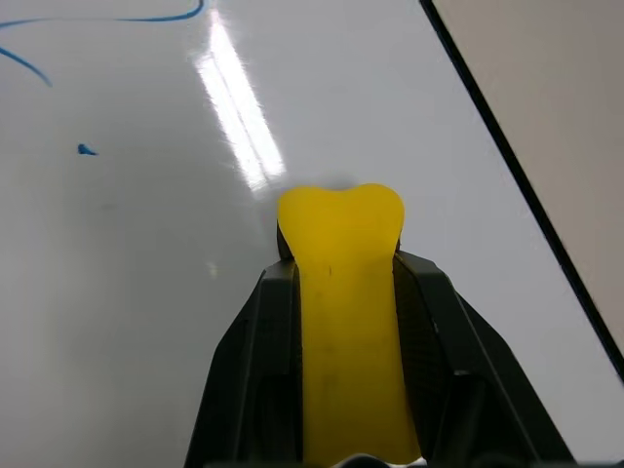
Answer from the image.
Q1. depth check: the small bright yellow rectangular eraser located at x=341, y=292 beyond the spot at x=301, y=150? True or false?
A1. false

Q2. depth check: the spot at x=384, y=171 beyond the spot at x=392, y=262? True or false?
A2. true

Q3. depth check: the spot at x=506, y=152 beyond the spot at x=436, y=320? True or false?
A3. true

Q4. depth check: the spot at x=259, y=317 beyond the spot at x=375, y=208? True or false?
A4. false

